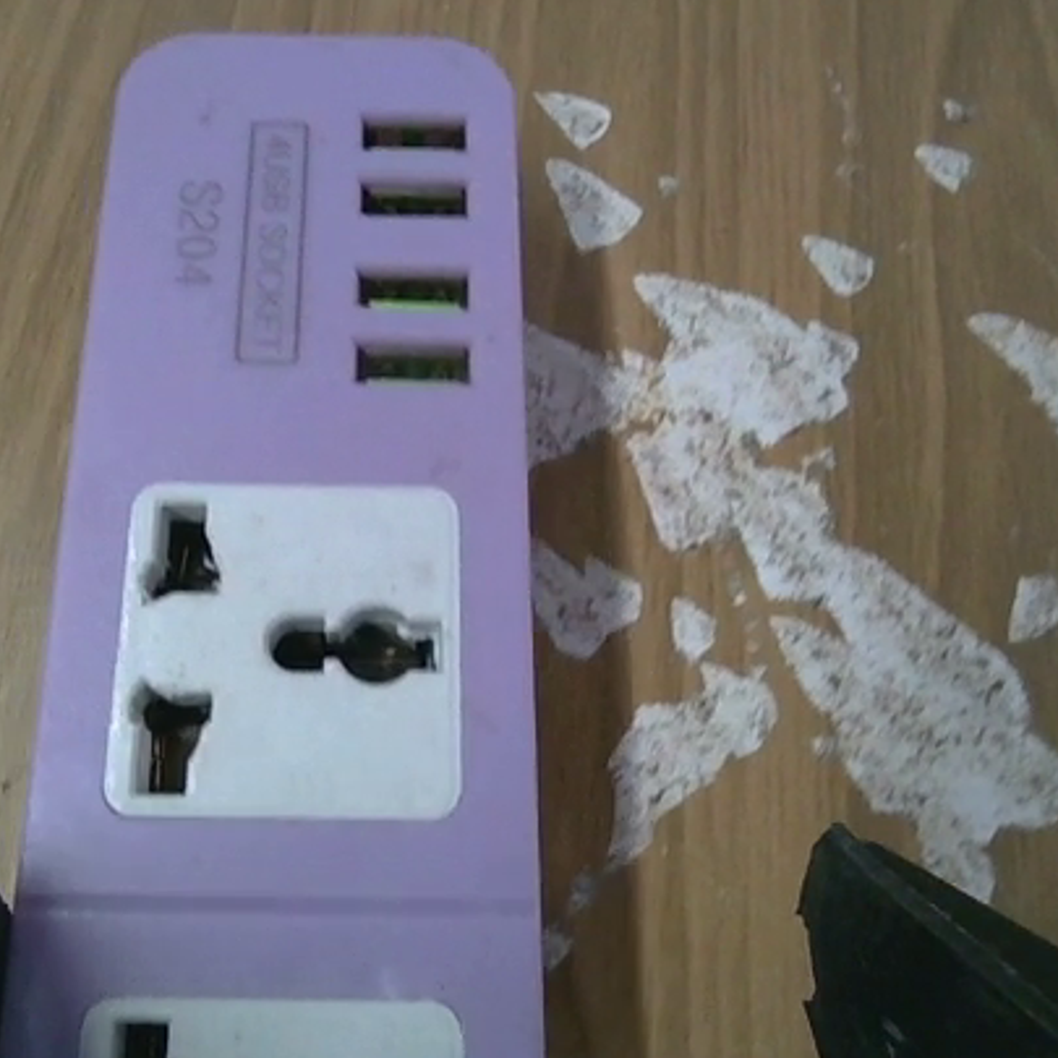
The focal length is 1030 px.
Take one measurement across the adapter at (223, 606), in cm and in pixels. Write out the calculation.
Actual span ~ 4.7 cm
Edge pixels: (53, 606), (529, 606)
Span in pixels = 529 - 53 = 476 px
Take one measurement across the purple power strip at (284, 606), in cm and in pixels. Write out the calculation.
Actual span ~ 4.7 cm
Edge pixels: (53, 606), (529, 606)
Span in pixels = 529 - 53 = 476 px
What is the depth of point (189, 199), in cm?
11.9
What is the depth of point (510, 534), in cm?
10.6
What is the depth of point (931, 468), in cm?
14.3
